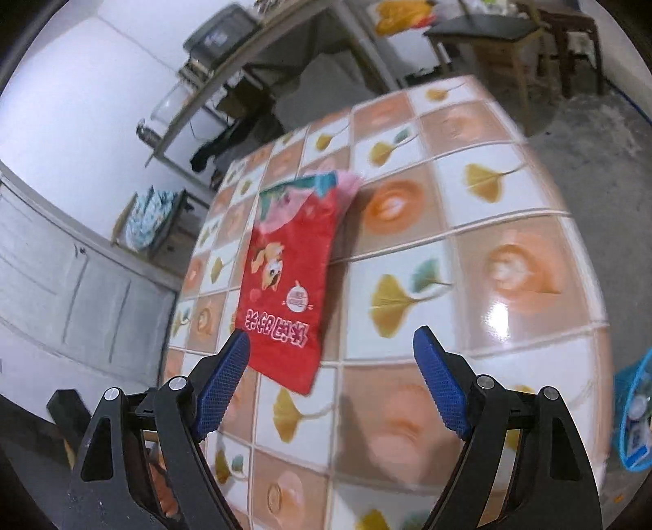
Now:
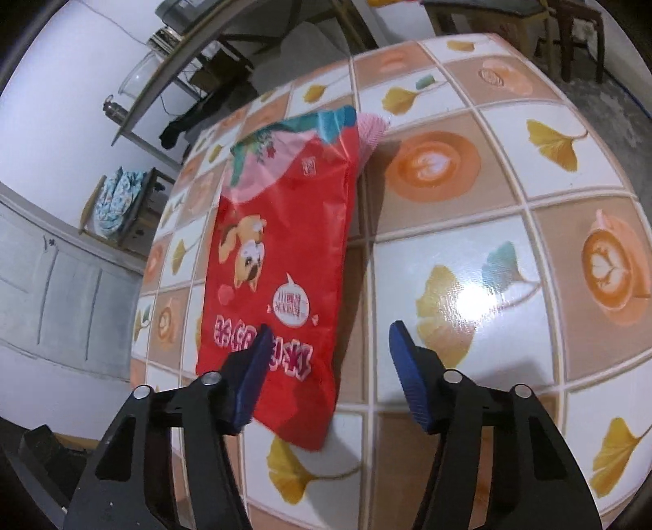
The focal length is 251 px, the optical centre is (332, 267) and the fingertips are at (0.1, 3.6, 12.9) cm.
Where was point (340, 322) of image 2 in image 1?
[326, 309]
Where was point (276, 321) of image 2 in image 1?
[287, 310]
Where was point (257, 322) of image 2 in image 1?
[275, 313]
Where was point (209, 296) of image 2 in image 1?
[243, 297]
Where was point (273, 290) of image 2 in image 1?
[287, 291]
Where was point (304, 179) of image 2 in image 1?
[307, 220]
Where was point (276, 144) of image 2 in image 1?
[290, 194]
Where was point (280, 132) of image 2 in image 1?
[292, 187]
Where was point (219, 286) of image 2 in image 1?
[250, 289]
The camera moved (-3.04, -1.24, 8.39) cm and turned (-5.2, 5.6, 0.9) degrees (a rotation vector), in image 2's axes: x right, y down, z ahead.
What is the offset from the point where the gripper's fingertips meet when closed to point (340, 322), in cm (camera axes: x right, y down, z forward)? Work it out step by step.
In image 1: (326, 309)
Lens distortion: small
Without the rotation = (326, 309) rotated by (5.2, -5.6, -0.9) degrees = (302, 286)
Disparity in x = 302 - 340 = -38 px
Pixels from centre = 302 - 332 = -30 px
Depth = (focal length * move right - pixels from centre * move ahead) / disparity = (251 * (-3.04) - (-30) * 8.39) / (-38) = (-763.04 - (-251.7)) / (-38) = -511.34 / (-38) = 13.5 cm
Right of the camera = (x - centre x) * depth / focal length = (340 - 332) * 13.5 / 251 = 0.4 cm
Down from the camera = (y - centre y) * depth / focal length = (322 - 267) * 13.5 / 251 = 3.0 cm
Offset = (right, down, depth) - fingertips = (0.4, 3.0, 13.5) - (0.1, 3.6, 12.9) = (0.3, -0.6, 0.6) cm
Between the fingers? maybe
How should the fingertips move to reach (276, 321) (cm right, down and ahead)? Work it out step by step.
In image 1: (287, 310)
Lens distortion: small
Without the rotation = (287, 310) rotated by (5.2, -5.6, -0.9) degrees = (262, 288)
Disparity in y = 288 - 321 = -33 px
Pixels from centre = 288 - 267 = 21 px
Depth = (focal length * move down - pixels from centre * move ahead) / disparity = (251 * (-1.24) - 21 * 8.39) / (-33) = (-311.24 - 176.19) / (-33) = -487.43 / (-33) = 14.8 cm
Right of the camera ≈ -3.4 cm
Down from the camera ≈ 3.3 cm
Offset = (right, down, depth) - fingertips = (-3.4, 3.3, 14.8) - (0.1, 3.6, 12.9) = (-3.5, -0.3, 1.9) cm
Between the fingers? no
